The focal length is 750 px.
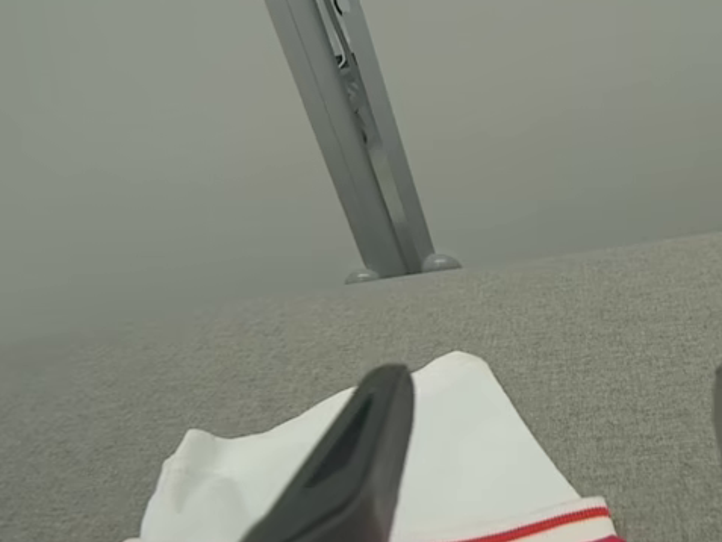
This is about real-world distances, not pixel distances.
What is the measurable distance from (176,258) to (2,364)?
0.331m

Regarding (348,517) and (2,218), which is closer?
(348,517)

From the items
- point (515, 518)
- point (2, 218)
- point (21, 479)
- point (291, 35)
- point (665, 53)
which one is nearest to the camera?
point (515, 518)

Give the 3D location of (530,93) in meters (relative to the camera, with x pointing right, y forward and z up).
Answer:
(0.141, 0.621, 0.151)

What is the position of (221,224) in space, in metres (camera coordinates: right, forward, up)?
(-0.127, 0.766, 0.044)

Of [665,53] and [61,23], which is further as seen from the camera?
[61,23]

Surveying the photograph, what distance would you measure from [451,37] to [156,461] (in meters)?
0.429

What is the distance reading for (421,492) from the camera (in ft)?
0.795

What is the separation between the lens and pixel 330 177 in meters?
0.711

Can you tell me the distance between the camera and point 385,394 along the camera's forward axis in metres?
0.099

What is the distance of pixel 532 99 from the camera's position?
62.3cm

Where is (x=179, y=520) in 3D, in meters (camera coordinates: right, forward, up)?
(-0.057, 0.265, -0.081)

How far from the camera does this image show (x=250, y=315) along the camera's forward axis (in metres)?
0.432

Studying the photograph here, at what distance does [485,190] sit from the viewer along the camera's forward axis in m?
0.682

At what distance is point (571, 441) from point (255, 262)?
56.1 centimetres

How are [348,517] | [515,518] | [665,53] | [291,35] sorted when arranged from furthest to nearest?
[291,35]
[665,53]
[515,518]
[348,517]

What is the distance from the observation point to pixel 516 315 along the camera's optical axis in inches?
13.25

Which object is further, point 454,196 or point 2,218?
point 2,218

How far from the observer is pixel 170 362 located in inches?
15.81

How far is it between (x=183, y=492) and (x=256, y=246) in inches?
19.80

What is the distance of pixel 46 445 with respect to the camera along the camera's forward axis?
1.177ft

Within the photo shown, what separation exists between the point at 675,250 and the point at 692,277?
0.032m

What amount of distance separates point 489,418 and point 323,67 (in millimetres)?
461
